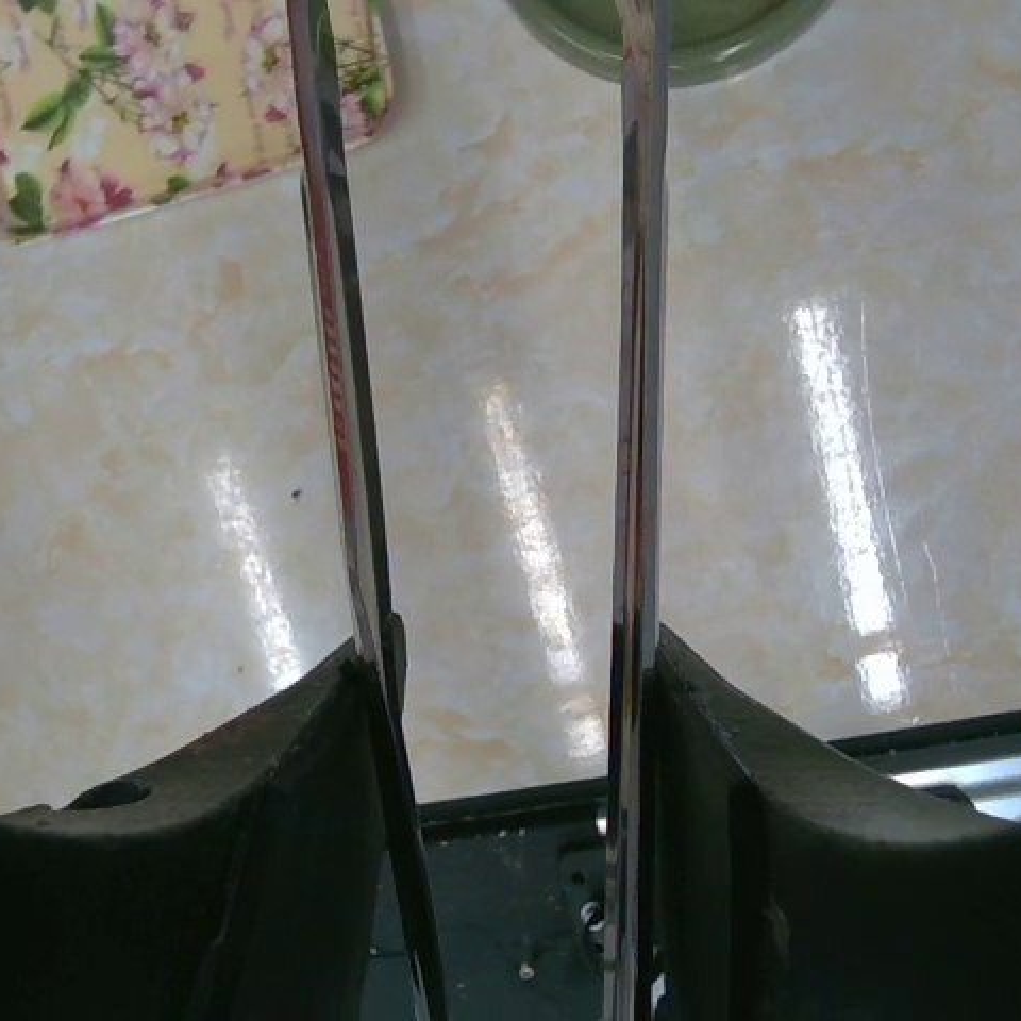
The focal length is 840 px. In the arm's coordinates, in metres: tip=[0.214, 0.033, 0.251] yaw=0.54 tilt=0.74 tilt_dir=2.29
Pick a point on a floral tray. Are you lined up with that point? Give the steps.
Floral tray: at (92, 111)
Where the gripper would land if lowered vertically: (608, 485)
Offset right in the picture ~ -0.242 m
Offset up in the picture ~ 0.171 m
Picture right, in the arm's axes = (cos(yaw), sin(yaw)) = (cos(0.54), sin(0.54)) = (0.858, 0.514)
Picture up, in the arm's axes = (-sin(yaw), cos(yaw)) = (-0.514, 0.858)
Move = offset right * picture right + offset up * picture up = -0.242 * (0.858, 0.514) + 0.171 * (-0.514, 0.858) = (-0.296, 0.022) m
Target = tip + move = (0.214, 0.033) + (-0.296, 0.022) = (-0.082, 0.055) m
Distance to move = sqrt((-0.296)**2 + 0.022**2) = 0.297 m
Lined up (within 0.02 m)? 0.297 >= 0.02, so no
